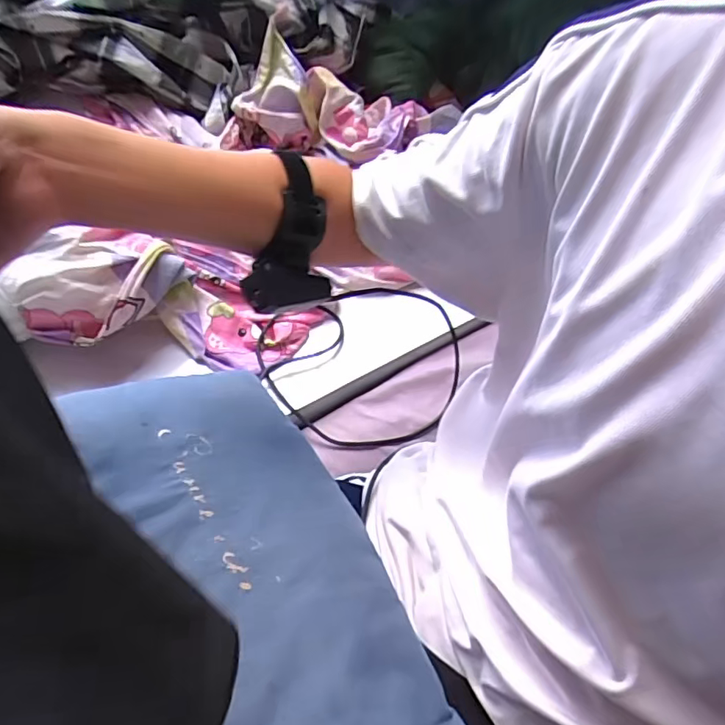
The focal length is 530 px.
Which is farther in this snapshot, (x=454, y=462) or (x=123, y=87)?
(x=123, y=87)

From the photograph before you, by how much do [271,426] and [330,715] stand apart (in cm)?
21.2

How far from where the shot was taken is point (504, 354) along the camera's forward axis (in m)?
0.42

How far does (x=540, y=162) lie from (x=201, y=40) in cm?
60.2

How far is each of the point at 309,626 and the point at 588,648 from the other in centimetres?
16.3

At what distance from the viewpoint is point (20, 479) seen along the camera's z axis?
19.4 cm

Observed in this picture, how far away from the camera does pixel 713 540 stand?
20.5cm

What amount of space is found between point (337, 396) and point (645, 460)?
0.43 m

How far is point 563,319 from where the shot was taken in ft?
0.83

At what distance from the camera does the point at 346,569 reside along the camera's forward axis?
1.218 ft

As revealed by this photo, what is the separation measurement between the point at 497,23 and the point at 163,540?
914 mm

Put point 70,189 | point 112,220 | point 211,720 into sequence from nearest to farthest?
point 211,720 < point 70,189 < point 112,220

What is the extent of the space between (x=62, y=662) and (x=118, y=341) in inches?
20.14

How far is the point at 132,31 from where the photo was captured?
63.7 centimetres

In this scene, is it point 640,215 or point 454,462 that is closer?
point 640,215

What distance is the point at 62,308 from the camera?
1.833ft

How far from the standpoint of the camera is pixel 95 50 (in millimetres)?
621

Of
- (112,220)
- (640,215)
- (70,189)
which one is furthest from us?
(112,220)

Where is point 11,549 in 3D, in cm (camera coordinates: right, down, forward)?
(-11.9, 6.3, 18.0)

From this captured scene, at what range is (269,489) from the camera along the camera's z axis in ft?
1.29

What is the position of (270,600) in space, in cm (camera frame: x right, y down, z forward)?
(-5.7, 14.9, 33.4)

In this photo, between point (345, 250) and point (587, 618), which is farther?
point (345, 250)

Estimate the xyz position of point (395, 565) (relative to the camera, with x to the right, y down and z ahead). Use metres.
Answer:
(0.027, 0.169, 0.443)
